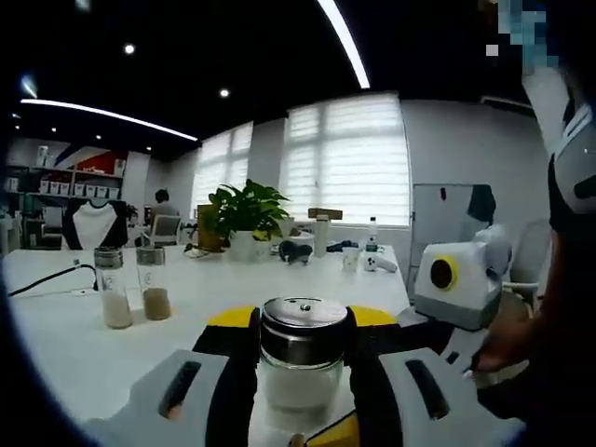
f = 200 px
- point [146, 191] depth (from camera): 3.754m.
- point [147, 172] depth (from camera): 3.764m.
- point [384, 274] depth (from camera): 0.656m.
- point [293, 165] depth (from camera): 2.648m.
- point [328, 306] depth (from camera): 0.099m.
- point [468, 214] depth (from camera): 1.409m.
